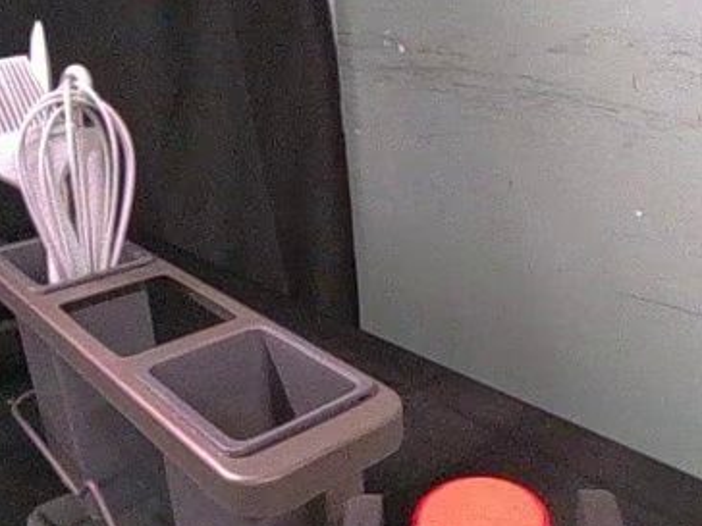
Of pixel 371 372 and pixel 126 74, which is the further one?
pixel 126 74

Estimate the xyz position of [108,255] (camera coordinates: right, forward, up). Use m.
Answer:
(-0.103, 0.338, 0.004)

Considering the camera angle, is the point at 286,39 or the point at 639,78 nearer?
the point at 639,78

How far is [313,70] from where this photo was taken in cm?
95.0

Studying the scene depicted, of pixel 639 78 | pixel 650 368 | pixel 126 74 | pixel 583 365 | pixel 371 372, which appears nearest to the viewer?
pixel 371 372

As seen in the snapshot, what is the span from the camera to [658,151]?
690mm

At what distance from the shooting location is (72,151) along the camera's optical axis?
30.4 centimetres

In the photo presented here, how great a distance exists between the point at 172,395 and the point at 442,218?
0.717 meters

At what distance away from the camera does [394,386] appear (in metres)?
0.537

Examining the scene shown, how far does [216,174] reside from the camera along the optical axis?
3.296 feet

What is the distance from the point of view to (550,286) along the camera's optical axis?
0.836m

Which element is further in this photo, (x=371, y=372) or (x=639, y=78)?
(x=639, y=78)

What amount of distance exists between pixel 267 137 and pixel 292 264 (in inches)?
6.99

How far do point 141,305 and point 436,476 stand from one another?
21.5cm

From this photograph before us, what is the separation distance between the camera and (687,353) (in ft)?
2.407

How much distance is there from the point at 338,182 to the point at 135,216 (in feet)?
0.847

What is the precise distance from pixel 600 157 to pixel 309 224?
1.385 feet

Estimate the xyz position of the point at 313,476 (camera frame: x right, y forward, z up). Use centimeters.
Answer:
(-1.0, 20.9, -5.8)

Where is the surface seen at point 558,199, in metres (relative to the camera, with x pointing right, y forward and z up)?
(0.222, 0.792, 0.068)

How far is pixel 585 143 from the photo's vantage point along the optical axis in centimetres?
74.7

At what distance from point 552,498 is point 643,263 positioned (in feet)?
1.275

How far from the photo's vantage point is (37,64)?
34.9cm

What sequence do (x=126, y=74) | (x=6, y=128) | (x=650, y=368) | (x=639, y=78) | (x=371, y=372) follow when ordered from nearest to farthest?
(x=6, y=128) < (x=371, y=372) < (x=639, y=78) < (x=650, y=368) < (x=126, y=74)
